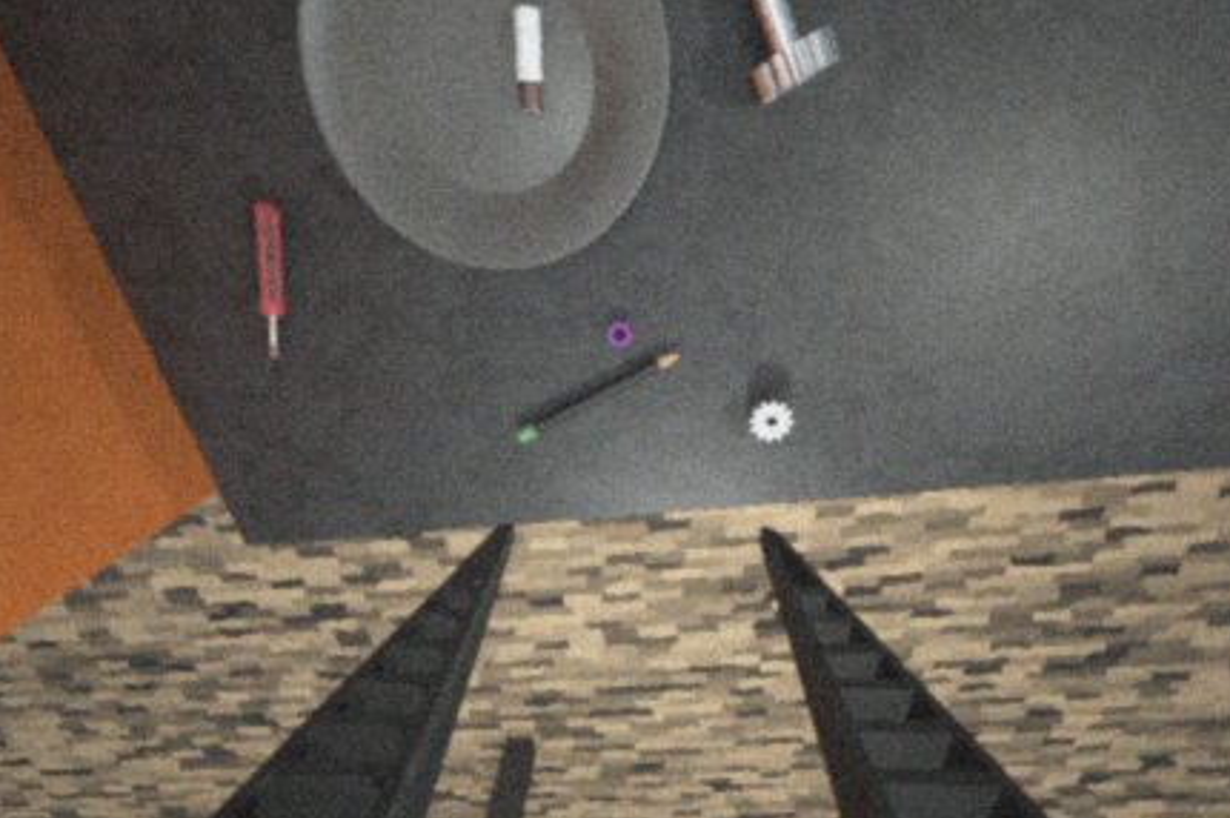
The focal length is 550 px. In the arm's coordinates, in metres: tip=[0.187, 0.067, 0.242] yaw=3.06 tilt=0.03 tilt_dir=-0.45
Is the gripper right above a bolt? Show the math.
Bolt: at (773, 7)
Spot straight below the gripper: (649, 313)
Gap right in the picture ≈ 0.063 m
Gap up in the picture ≈ 0.169 m
Picture right, in the arm's axes = (cos(yaw), sin(yaw)) = (cos(3.06), sin(3.06)) = (-0.997, 0.082)
Picture up, in the arm's axes = (-sin(yaw), cos(yaw)) = (-0.082, -0.997)
Move = gap right × picture right + gap up × picture up = 0.063 × (-0.997, 0.082) + 0.169 × (-0.082, -0.997) = (-0.077, -0.163) m
Goal = tip + move = (0.187, 0.067) + (-0.077, -0.163) = (0.110, -0.096) m
Distance to move = √((-0.077)² + (-0.163)²) = 0.180 m
Lined up (within 0.02 m)? 0.180 ≥ 0.02, so no
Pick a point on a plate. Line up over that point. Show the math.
Plate: at (453, 70)
Spot straight below the gripper: (649, 313)
Gap right in the picture ≈ -0.122 m
Gap up in the picture ≈ 0.146 m
Picture right, in the arm's axes = (cos(yaw), sin(yaw)) = (cos(3.06), sin(3.06)) = (-0.997, 0.082)
Picture up, in the arm's axes = (-sin(yaw), cos(yaw)) = (-0.082, -0.997)
Move = gap right × picture right + gap up × picture up = -0.122 × (-0.997, 0.082) + 0.146 × (-0.082, -0.997) = (0.110, -0.156) m
Goal = tip + move = (0.187, 0.067) + (0.110, -0.156) = (0.297, -0.089) m
Distance to move = √(0.110² + (-0.156)²) = 0.191 m
Lined up already (within 0.02 m)? 0.191 ≥ 0.02, so no
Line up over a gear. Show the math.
Gear: at (768, 424)
Spot straight below the gripper: (649, 313)
Gap right in the picture ≈ 0.090 m
Gap up in the picture ≈ -0.077 m
Picture right, in the arm's axes = (cos(yaw), sin(yaw)) = (cos(3.06), sin(3.06)) = (-0.997, 0.082)
Picture up, in the arm's axes = (-sin(yaw), cos(yaw)) = (-0.082, -0.997)
Move = gap right × picture right + gap up × picture up = 0.090 × (-0.997, 0.082) + (-0.077) × (-0.082, -0.997) = (-0.083, 0.084) m
Goal = tip + move = (0.187, 0.067) + (-0.083, 0.084) = (0.104, 0.151) m
Distance to move = √((-0.083)² + 0.084²) = 0.118 m
Lined up already (within 0.02 m)? 0.118 ≥ 0.02, so no
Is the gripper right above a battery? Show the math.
Battery: at (527, 58)
Spot straight below the gripper: (649, 313)
Gap right in the picture ≈ -0.073 m
Gap up in the picture ≈ 0.149 m
Picture right, in the arm's axes = (cos(yaw), sin(yaw)) = (cos(3.06), sin(3.06)) = (-0.997, 0.082)
Picture up, in the arm's axes = (-sin(yaw), cos(yaw)) = (-0.082, -0.997)
Move = gap right × picture right + gap up × picture up = -0.073 × (-0.997, 0.082) + 0.149 × (-0.082, -0.997) = (0.061, -0.155) m
Goal = tip + move = (0.187, 0.067) + (0.061, -0.155) = (0.248, -0.088) m
Distance to move = √(0.061² + (-0.155)²) = 0.167 m
Lined up (within 0.02 m)? 0.167 ≥ 0.02, so no
